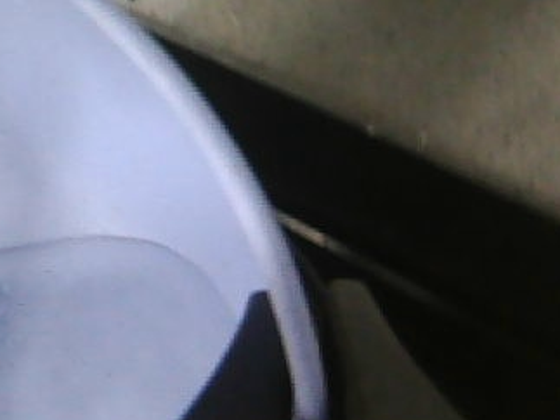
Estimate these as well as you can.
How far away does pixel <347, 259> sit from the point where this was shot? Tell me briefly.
Approximately 35.2 centimeters.
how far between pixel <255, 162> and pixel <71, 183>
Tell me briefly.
23.8 centimeters
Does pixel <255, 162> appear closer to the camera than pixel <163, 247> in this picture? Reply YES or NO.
NO
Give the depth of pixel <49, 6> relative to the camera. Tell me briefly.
Pixel <49, 6> sits about 12.8 centimeters away.
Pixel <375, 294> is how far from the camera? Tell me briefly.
34.5 centimeters, roughly.
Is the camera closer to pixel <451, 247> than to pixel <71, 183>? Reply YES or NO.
NO
